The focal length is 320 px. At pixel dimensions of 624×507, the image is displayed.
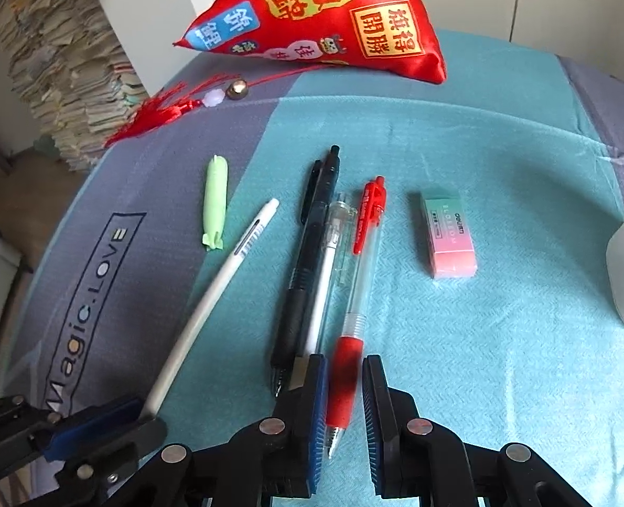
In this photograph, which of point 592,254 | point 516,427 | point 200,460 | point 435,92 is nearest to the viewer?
point 200,460

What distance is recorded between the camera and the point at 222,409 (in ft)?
0.42

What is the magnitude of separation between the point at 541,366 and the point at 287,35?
261 millimetres

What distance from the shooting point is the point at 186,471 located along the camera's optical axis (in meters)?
0.06

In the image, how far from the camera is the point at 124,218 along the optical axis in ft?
0.67

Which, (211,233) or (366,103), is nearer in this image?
(211,233)

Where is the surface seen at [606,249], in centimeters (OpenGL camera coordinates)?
(16.3, 0.7, -12.5)

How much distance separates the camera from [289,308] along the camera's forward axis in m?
0.14

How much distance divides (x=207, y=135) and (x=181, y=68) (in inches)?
19.71

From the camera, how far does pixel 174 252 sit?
0.18 metres

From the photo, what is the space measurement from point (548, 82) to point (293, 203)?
26.0 cm

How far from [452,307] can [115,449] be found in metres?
0.16

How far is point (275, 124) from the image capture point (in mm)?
217

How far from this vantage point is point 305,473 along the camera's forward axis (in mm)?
64

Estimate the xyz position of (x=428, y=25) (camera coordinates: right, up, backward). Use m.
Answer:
(0.082, 0.177, -0.190)

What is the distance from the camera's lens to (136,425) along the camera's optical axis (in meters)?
0.11

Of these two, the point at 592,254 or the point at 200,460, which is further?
the point at 592,254
